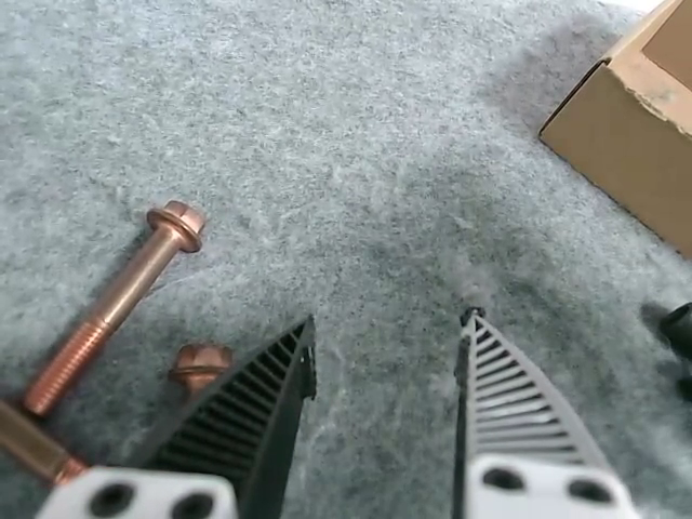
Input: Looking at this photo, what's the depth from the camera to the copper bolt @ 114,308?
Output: 149 millimetres
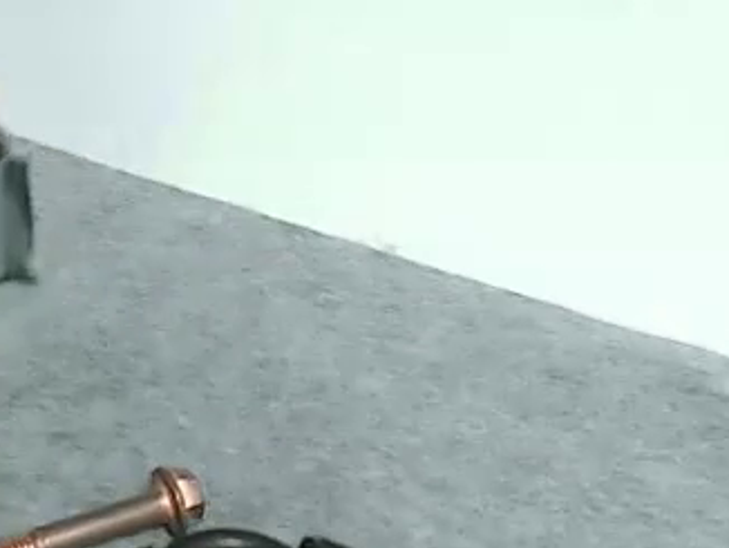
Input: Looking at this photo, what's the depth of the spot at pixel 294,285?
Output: 430 millimetres
